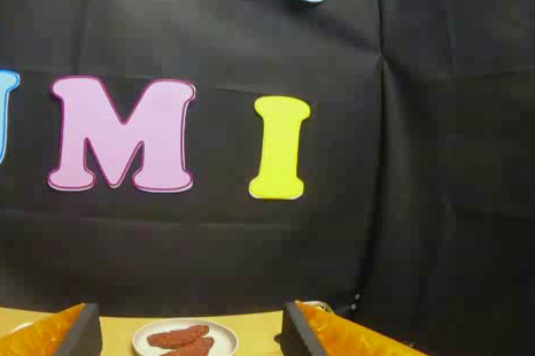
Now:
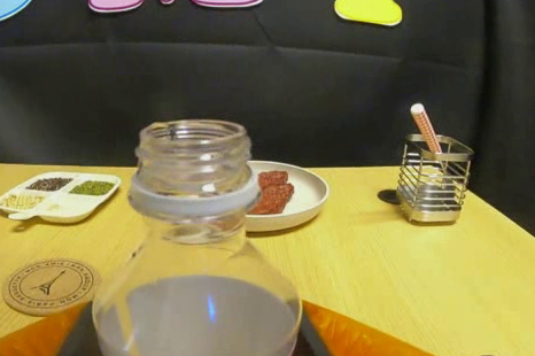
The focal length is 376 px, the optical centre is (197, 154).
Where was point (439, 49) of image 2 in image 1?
[333, 214]
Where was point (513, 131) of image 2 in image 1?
[394, 268]
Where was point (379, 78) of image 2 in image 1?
[281, 242]
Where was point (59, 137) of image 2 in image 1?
[17, 285]
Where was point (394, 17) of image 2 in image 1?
[297, 192]
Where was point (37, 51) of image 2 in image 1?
[1, 213]
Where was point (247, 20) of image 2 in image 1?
[177, 201]
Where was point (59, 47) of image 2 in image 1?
[21, 213]
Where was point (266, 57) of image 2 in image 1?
[191, 231]
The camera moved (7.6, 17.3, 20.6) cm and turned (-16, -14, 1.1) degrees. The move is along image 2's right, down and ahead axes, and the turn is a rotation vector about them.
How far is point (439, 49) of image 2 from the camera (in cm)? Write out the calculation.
Same point in image 1: (333, 214)
Lens distortion: too large to triangulate
Depth by eye ≈ 67.5 cm
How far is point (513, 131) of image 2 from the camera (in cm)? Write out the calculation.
Same point in image 1: (394, 268)
Lens distortion: too large to triangulate
Depth by eye ≈ 62.2 cm
